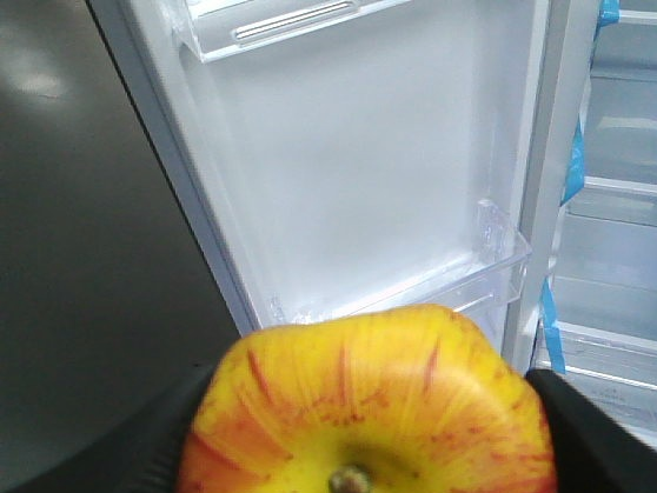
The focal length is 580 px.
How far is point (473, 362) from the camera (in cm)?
9.3
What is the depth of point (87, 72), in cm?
34.8
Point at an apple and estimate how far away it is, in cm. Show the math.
Pixel: (370, 438)
Edge pixels: (187, 434), (548, 434)
Apparent size = 548 - 187 = 361 px
Physical size ~ 5.8 cm
Distance from the camera = focal length * physical size / apparent size = 580 * 5.8 / 361 = 9.3 cm
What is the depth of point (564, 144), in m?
0.750
